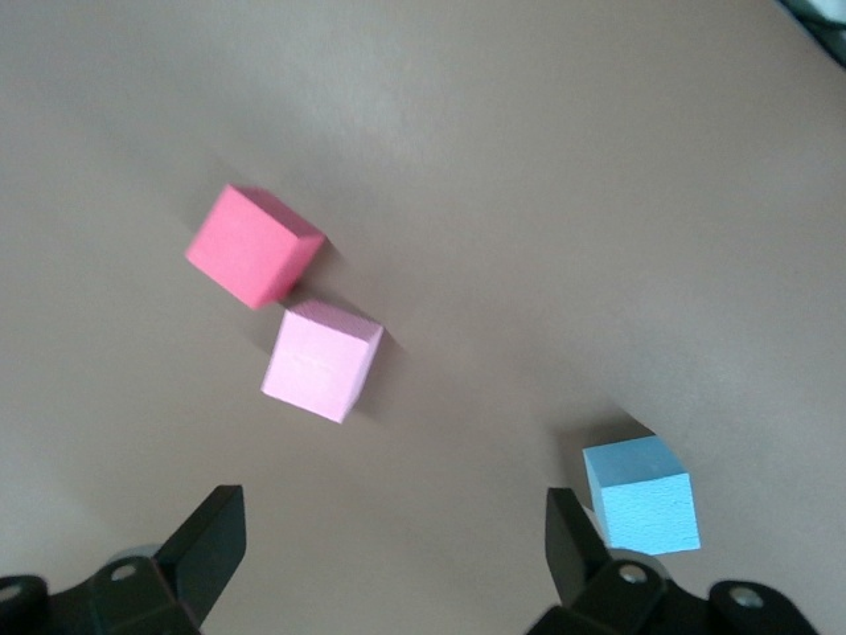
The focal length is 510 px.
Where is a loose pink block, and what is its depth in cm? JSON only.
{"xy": [321, 360], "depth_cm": 35.2}
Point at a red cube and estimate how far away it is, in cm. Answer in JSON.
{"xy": [253, 246], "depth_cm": 34.1}
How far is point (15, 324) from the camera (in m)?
0.433
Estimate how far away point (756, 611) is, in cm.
9.2
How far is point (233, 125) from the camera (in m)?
0.383
